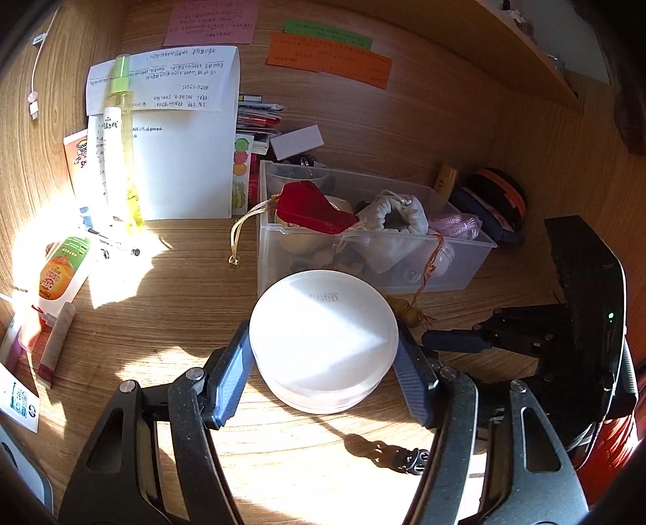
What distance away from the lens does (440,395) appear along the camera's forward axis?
68mm

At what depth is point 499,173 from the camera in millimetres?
404

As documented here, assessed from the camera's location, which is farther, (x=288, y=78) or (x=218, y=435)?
(x=288, y=78)

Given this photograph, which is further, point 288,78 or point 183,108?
point 288,78

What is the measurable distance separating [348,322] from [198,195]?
264 millimetres

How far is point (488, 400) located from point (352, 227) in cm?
14.9

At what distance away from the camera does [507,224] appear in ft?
1.262

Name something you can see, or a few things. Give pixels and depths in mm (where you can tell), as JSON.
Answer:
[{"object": "spray bottle", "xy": [119, 145]}, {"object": "small black clip", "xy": [411, 460], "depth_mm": 109}, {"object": "round white lidded jar", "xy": [320, 339], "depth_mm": 98}]

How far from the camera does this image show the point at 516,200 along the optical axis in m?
0.368

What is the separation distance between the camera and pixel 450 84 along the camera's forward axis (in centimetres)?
35.3

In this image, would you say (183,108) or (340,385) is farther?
(183,108)

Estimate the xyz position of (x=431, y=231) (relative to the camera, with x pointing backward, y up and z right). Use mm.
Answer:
(-242, 32, 113)

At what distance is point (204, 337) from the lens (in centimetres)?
16.8

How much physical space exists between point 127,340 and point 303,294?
15.4 cm

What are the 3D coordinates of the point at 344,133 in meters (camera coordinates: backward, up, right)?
(-0.392, 0.224, 0.037)

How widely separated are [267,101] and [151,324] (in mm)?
351

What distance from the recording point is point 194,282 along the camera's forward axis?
208mm

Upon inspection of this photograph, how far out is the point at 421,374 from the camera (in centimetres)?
7.5
